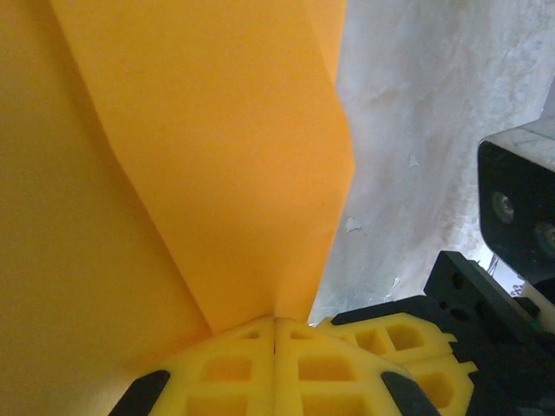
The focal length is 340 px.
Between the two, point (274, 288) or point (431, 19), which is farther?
point (431, 19)

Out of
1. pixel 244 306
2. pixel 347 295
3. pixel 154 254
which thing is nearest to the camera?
pixel 154 254

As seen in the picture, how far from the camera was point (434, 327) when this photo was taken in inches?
4.42

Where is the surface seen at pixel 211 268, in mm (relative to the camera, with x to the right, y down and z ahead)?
(-14, 13, 77)

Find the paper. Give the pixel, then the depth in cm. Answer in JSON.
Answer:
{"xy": [217, 155], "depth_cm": 6.8}

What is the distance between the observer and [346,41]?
3.65 inches

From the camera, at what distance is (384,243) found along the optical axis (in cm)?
16.0

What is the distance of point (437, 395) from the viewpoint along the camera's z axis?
95 millimetres

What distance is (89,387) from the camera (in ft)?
0.21

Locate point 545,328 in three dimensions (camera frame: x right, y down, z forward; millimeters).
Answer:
(94, 40, 116)

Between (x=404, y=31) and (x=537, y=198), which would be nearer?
(x=537, y=198)

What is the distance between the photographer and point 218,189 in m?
0.07

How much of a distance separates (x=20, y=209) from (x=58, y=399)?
36mm

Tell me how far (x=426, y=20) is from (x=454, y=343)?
0.11 m

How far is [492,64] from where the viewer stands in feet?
0.68

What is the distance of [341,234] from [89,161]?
91 mm

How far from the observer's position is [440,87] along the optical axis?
0.15 metres

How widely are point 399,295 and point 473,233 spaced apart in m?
0.18
